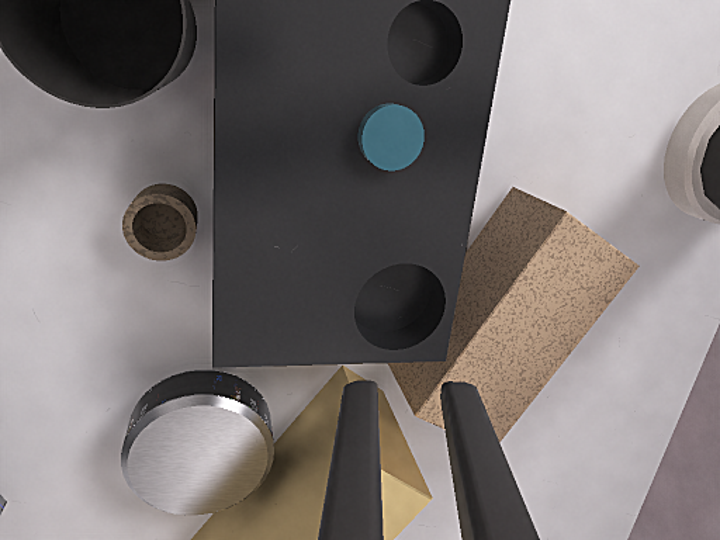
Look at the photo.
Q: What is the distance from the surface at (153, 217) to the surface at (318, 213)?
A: 0.105 m
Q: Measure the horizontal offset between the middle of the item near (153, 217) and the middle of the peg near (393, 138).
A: 0.113 m
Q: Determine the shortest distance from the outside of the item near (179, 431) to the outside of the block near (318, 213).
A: 0.041 m
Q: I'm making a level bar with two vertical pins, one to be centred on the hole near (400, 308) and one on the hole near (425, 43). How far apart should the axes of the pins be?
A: 0.117 m
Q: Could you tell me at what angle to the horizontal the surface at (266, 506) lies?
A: 90°
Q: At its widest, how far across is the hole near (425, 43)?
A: 0.032 m
